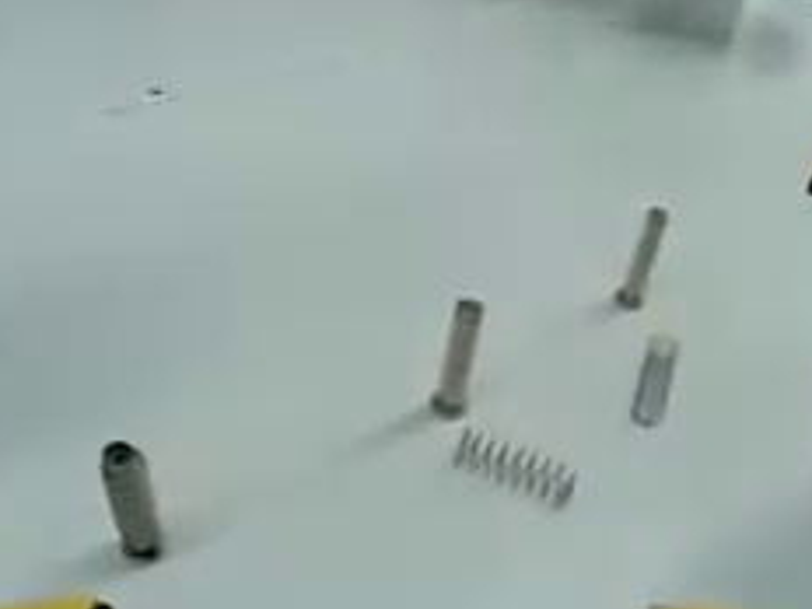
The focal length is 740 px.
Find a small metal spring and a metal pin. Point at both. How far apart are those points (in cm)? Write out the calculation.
Small metal spring: at (502, 463), depth ≈ 30.5 cm
Metal pin: at (659, 218), depth ≈ 36.6 cm
Offset across the image ≈ 14.3 cm
Depth offset = 36.6 − 30.5 = 6.1 cm
Distance = √(offset across the image² + depth offset²) = √(14.3² + 6.1²) = 15.5 cm
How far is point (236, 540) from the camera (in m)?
0.26
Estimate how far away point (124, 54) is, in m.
0.63
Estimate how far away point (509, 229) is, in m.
0.45
